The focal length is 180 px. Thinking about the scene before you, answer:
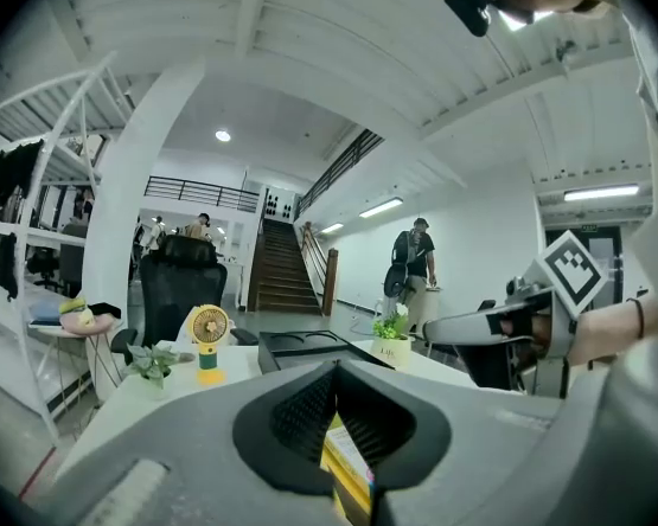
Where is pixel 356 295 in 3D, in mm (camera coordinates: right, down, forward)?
(728, 874, 4702)

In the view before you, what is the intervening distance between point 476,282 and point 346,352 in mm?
2612

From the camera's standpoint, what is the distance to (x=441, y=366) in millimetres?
460

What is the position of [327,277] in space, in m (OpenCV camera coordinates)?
(-0.025, 0.281, 3.397)

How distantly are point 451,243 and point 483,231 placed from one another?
1.769 ft

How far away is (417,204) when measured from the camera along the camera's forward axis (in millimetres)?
3203

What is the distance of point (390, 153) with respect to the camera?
7.374ft

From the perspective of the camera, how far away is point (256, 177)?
23.624 feet

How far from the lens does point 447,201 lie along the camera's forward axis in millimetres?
2620

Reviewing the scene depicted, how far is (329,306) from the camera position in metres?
3.362

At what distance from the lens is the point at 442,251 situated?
2.624 m

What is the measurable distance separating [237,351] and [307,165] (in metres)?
7.583

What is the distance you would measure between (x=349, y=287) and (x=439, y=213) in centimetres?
307.3

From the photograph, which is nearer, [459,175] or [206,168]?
[459,175]

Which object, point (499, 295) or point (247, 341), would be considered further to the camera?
point (499, 295)

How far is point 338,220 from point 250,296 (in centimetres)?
347.9

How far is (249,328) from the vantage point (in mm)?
2030

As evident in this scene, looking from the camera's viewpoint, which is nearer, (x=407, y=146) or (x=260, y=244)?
(x=407, y=146)

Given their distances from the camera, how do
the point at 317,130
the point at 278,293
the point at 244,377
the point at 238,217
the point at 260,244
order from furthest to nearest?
1. the point at 238,217
2. the point at 317,130
3. the point at 278,293
4. the point at 260,244
5. the point at 244,377

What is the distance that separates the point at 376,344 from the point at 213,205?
7111 mm

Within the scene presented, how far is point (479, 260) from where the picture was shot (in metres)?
2.060

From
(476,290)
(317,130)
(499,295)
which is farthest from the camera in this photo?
(317,130)

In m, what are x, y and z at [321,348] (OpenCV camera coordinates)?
(-0.017, 0.193, 0.375)
